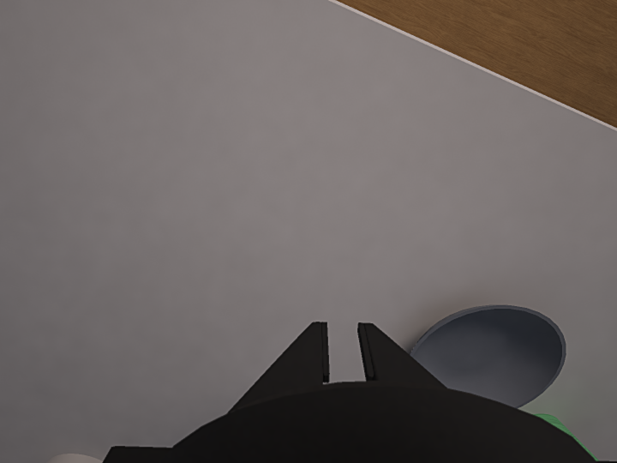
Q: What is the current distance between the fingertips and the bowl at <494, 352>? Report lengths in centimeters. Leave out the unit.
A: 23.3
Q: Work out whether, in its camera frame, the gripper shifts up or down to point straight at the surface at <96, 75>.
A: up
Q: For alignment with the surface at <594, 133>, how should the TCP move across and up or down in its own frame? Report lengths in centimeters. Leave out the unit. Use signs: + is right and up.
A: [+17.2, +5.3]
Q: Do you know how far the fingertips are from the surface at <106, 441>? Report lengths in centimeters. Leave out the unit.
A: 38.7
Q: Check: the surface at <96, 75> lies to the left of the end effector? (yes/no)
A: Yes
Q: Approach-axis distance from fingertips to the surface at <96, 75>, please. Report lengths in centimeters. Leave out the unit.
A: 12.0
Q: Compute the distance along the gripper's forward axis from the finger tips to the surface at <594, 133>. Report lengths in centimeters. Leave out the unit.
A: 12.3
